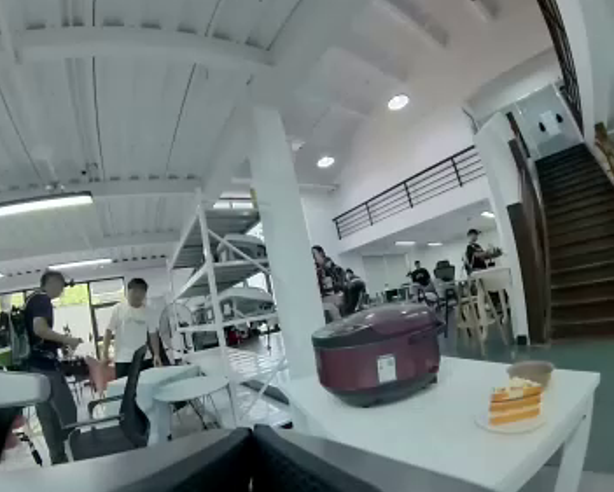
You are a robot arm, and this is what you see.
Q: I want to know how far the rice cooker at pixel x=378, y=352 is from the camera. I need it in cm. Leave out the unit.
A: 59.2
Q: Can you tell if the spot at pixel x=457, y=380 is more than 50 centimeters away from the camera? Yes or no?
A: yes
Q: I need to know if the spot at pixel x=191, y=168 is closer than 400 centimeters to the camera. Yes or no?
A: yes
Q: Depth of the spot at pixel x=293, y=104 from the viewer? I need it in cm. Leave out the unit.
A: 661.1
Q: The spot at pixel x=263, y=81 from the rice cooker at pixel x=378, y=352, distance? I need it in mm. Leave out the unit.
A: 2134
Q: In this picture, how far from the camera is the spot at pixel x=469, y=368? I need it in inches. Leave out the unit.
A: 29.6
